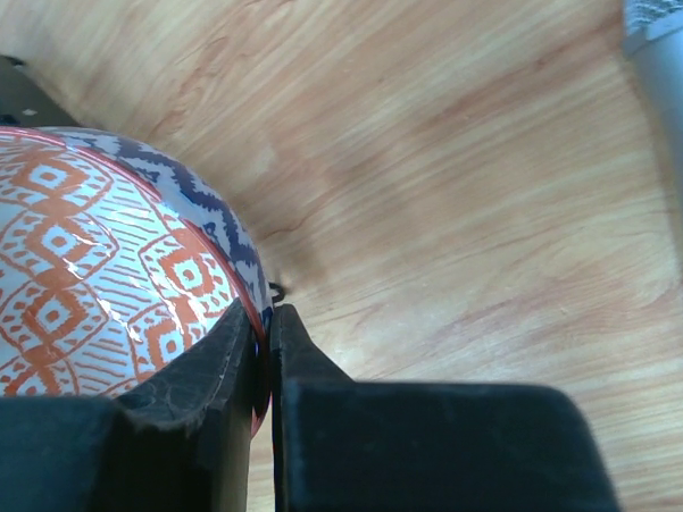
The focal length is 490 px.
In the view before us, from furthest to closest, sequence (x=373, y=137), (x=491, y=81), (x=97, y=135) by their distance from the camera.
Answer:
(x=373, y=137), (x=491, y=81), (x=97, y=135)

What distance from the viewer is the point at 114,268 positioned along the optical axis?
0.165 meters

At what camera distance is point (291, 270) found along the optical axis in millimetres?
292

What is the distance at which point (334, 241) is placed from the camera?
0.275 metres

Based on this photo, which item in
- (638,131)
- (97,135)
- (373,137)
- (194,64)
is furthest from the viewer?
(194,64)

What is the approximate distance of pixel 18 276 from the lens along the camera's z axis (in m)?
0.156

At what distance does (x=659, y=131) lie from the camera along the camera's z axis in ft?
0.642

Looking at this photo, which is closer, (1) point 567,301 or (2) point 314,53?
(1) point 567,301

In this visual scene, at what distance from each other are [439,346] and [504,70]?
0.131 m

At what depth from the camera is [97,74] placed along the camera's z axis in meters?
0.371

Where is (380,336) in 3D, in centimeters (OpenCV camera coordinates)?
(2.0, 4.3, 26.7)

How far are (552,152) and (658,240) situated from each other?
0.051 meters

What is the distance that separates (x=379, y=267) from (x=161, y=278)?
12.7cm

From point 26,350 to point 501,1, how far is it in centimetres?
23.7

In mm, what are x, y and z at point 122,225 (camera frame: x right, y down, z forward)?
(-74, -10, 157)

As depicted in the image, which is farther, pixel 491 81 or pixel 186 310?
pixel 491 81

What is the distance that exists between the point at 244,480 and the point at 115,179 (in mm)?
98

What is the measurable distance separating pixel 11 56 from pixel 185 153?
275 mm

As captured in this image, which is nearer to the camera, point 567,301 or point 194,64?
point 567,301

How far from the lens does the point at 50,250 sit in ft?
0.515

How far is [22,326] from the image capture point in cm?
16.0

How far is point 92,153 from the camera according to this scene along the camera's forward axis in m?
0.104

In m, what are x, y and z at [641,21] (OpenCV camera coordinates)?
(0.093, -0.074, 0.163)
